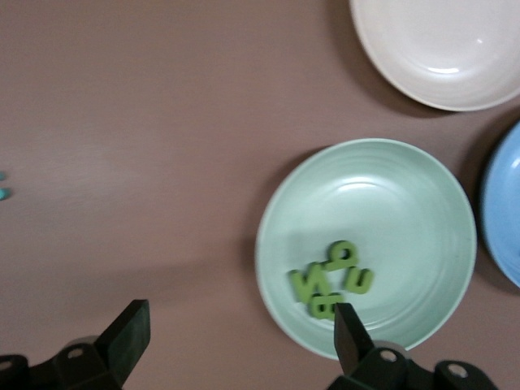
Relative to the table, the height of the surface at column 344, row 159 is 1.6 cm.
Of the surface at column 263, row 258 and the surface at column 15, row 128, the surface at column 263, row 258 is higher.
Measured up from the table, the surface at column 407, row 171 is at 1.5 cm.
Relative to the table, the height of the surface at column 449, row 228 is 1.8 cm.
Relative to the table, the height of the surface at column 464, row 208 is 2.8 cm.
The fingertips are 12.3 cm off the table.
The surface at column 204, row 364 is 0.0 cm above the table.
